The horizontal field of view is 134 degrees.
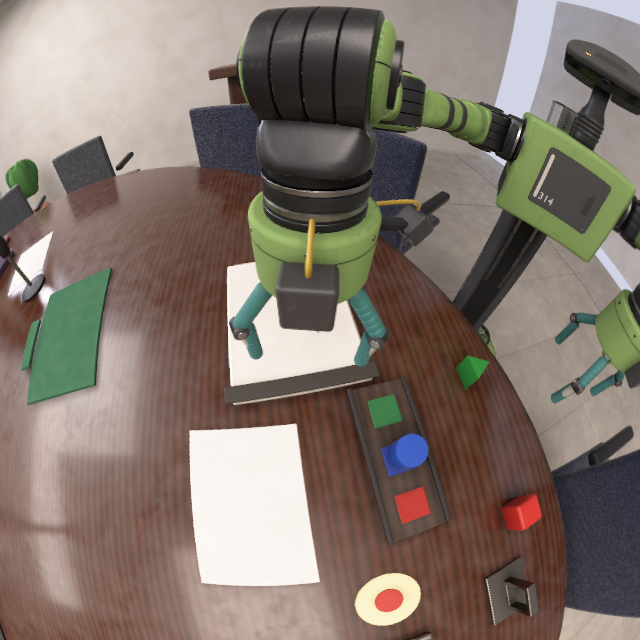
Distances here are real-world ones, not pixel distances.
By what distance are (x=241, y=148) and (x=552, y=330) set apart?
2.208 m

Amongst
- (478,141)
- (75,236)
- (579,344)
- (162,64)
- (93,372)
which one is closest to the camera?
(478,141)

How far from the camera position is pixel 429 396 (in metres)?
0.440

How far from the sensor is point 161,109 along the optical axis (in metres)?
1.960

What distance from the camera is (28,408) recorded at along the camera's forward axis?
1.181 ft

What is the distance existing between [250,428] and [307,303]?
1.100 ft

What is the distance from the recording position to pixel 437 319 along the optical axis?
534mm

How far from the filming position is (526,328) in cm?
142.6

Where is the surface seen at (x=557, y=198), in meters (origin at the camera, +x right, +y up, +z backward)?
(0.482, 0.247, -0.369)

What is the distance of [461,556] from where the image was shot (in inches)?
10.88

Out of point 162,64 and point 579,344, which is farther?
point 162,64

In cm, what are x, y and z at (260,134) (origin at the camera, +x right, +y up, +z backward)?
(-2.9, 8.9, -10.9)

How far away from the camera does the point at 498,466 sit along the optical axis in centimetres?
36.0

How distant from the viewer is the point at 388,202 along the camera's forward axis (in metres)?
0.180

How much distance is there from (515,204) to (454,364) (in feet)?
1.213

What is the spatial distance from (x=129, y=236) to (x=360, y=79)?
34.84 inches

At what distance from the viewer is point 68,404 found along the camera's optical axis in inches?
15.24

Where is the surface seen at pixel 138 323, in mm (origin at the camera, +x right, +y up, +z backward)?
(-396, -8, -509)

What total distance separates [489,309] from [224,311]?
894 mm

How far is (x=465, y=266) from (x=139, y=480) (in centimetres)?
201.4

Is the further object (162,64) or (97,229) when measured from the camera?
(162,64)

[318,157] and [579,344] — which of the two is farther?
[579,344]

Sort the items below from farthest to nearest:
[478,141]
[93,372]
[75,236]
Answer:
[75,236]
[93,372]
[478,141]
